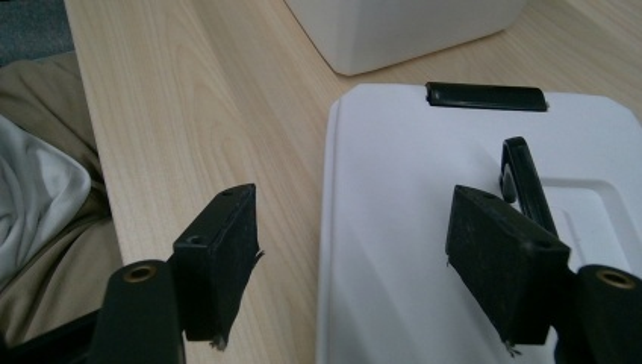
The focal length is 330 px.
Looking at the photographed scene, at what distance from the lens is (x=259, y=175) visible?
191mm

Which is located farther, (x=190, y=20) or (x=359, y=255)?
(x=190, y=20)

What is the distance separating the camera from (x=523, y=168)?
123 millimetres

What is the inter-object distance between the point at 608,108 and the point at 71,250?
37.9 cm

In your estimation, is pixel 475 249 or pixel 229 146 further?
pixel 229 146

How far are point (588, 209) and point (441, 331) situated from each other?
102mm

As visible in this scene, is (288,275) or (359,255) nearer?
(359,255)

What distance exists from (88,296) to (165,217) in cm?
11.8

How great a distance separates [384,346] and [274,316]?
0.054 m

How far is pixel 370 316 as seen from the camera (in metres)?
0.132

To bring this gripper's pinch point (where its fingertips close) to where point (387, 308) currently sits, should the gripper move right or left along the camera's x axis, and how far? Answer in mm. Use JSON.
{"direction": "right", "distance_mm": 18}

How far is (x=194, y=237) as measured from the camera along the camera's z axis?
7.4 cm

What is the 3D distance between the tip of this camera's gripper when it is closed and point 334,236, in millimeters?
41

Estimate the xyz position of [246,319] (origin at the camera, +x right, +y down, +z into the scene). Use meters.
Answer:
(-0.035, 0.065, 0.155)

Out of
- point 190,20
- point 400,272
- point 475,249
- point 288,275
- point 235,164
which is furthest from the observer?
point 190,20

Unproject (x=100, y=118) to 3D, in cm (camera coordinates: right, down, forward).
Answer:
(-13.9, -3.9, 20.6)

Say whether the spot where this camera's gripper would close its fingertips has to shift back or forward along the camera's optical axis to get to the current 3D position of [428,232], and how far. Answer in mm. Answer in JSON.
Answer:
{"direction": "forward", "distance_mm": 37}

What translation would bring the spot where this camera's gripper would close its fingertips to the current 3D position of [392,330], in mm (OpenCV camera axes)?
(20, 52, 18)

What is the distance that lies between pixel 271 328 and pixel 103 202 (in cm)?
23.3

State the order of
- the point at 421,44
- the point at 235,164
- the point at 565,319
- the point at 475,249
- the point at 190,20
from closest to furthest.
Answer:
the point at 565,319 → the point at 475,249 → the point at 235,164 → the point at 421,44 → the point at 190,20

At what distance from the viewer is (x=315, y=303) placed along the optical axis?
15.8cm

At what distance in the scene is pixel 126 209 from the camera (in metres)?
0.178

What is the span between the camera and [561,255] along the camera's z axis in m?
0.067

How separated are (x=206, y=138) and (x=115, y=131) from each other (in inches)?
2.24

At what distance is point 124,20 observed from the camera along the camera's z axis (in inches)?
9.84

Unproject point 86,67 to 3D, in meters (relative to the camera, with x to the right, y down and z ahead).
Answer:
(-0.162, -0.079, 0.226)

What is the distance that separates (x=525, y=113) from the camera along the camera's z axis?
0.184 meters
